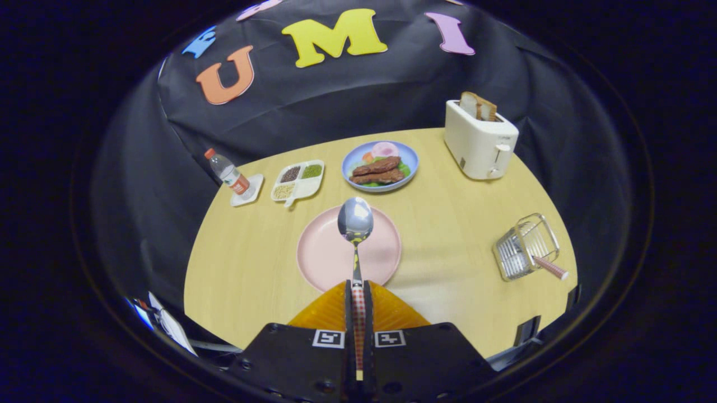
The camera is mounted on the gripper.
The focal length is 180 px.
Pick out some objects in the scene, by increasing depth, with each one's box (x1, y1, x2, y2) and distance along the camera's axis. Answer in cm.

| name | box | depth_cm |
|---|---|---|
| bread slice | [459, 91, 497, 121] | 29.6 |
| white toaster | [444, 100, 519, 180] | 31.0 |
| pink plate | [297, 206, 401, 292] | 33.3 |
| plastic bottle | [204, 148, 255, 200] | 37.4 |
| brown meat | [350, 168, 405, 185] | 41.1 |
| brown meat | [352, 156, 401, 176] | 43.8 |
| white divided dish | [271, 160, 325, 208] | 46.5 |
| blue bowl | [342, 141, 419, 193] | 48.1 |
| white coaster | [230, 174, 264, 207] | 53.5 |

